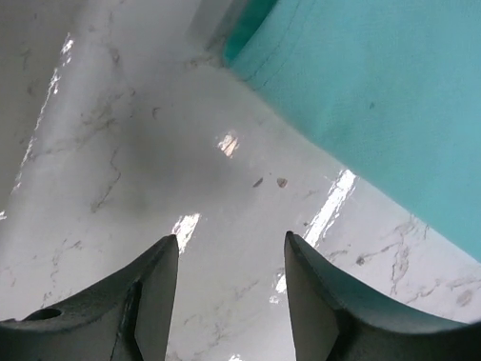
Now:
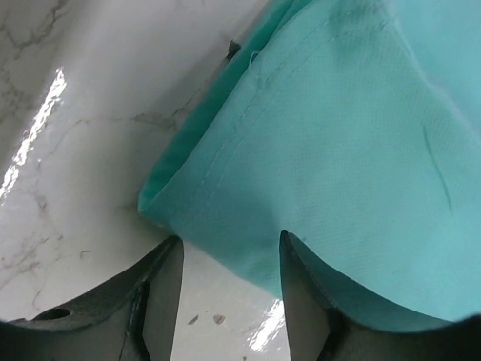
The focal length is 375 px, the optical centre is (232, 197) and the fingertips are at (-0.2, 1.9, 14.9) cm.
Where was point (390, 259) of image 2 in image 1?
[450, 129]
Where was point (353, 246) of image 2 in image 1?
[417, 115]
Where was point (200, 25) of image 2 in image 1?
out of view
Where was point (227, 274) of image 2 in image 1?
[290, 136]
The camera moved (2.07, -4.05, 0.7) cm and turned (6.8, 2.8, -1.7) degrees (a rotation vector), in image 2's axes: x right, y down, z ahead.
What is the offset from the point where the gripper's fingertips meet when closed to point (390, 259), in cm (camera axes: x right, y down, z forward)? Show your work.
In image 1: (450, 129)
Lens distortion: small
Without the rotation = (450, 129) rotated by (-6.8, -2.8, 1.7) degrees = (425, 181)
Parallax in y = 181 − 259 = -78 px
Pixels from centre = 181 − 197 = -16 px
Depth = (focal length × move down − pixels from centre × move ahead) ÷ parallax = (375 × (-4.05) − (-16) × 0.7) ÷ (-78) = (-1518.75 − (-11.2)) ÷ (-78) = -1507.55 ÷ (-78) = 19.3 cm
Right of the camera = (x − centre x) × depth ÷ focal length = (390 − 232) × 19.3 ÷ 375 = 8.1 cm
Down from the camera = (y − centre y) × depth ÷ focal length = (259 − 197) × 19.3 ÷ 375 = 3.2 cm
Offset = (right, down, depth) − fingertips = (8.1, 3.2, 19.3) − (-0.2, 1.9, 14.9) = (8.3, 1.3, 4.4) cm
Would closing now pinch that exact spot? no
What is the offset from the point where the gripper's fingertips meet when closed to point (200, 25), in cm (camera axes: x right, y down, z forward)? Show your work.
In image 1: out of view, so can't triangulate
Estimated depth ≈ 13.3 cm
Right of the camera = (x − centre x) × depth ÷ focal length = (200 − 232) × 13.3 ÷ 375 = -1.1 cm
Down from the camera = (y − centre y) × depth ÷ focal length = (25 − 197) × 13.3 ÷ 375 = -6.1 cm
Offset = (right, down, depth) − fingertips = (-1.1, -6.1, 13.3) − (-0.2, 1.9, 14.9) = (-0.9, -8.0, -1.6) cm
Would closing now pinch that exact spot? no
